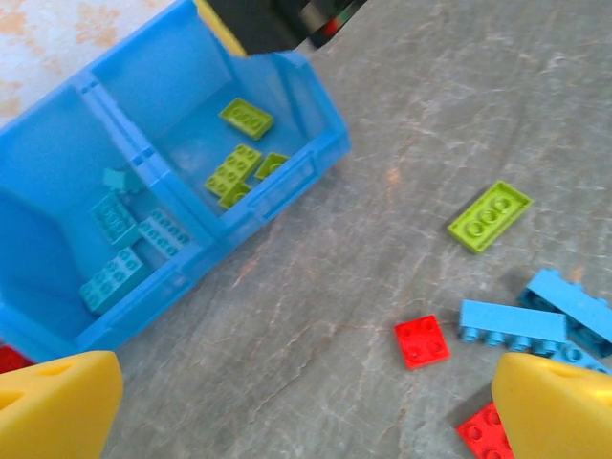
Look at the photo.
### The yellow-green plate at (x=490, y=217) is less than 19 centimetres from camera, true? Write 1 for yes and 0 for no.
0

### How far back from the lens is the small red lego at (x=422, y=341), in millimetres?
Depth: 274 millimetres.

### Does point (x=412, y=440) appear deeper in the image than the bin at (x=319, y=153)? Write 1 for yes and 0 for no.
0

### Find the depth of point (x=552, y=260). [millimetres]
293 millimetres from the camera.

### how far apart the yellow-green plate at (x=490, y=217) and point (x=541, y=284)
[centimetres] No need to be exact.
It's about 7 centimetres.

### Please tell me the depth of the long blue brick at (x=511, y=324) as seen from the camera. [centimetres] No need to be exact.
I'd say 25 centimetres.

